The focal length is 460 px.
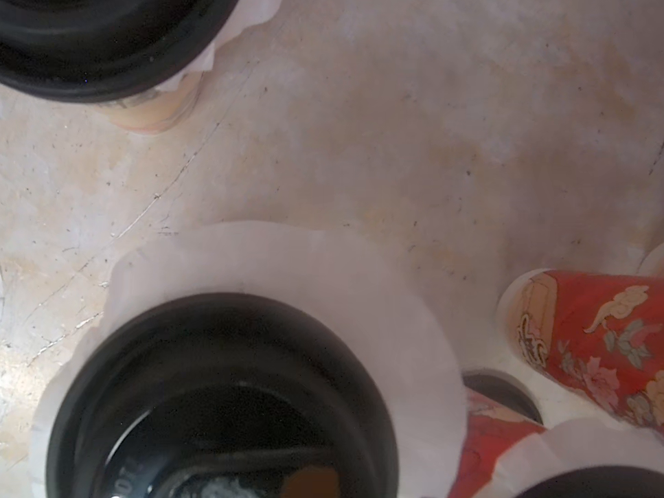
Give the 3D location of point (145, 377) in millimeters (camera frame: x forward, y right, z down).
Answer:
(94, -41, 27)

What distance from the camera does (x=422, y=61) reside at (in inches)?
12.22

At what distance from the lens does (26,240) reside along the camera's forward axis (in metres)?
0.24

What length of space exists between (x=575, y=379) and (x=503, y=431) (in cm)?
11.6

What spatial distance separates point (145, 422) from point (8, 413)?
9.14 inches

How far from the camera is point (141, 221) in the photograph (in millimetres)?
265

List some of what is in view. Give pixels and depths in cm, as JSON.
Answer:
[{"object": "glossy black lid", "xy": [222, 469], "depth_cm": 9.9}, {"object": "marbled desk", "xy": [472, 91], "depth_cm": 32.2}]

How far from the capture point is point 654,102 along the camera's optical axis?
35.8 centimetres

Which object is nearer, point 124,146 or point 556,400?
point 124,146

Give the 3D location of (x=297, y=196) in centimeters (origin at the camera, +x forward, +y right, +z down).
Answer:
(29.4, -2.4, -3.0)

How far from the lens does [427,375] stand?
0.13 meters

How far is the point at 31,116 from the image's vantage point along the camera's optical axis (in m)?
0.24

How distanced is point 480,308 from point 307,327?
0.25 metres

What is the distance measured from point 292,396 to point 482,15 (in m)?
0.28

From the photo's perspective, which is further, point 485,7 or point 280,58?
point 485,7

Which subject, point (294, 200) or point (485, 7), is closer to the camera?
point (294, 200)

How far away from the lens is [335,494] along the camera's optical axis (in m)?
0.11

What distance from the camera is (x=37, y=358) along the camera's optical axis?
0.25 m
